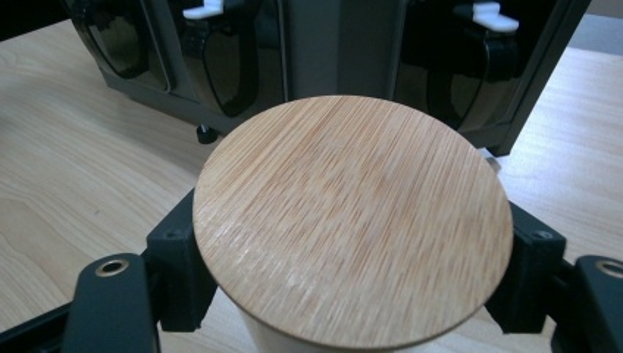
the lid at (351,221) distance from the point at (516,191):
0.20 m
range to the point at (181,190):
0.24 m
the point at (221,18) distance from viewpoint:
0.15 m
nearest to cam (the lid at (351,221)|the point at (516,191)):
the lid at (351,221)
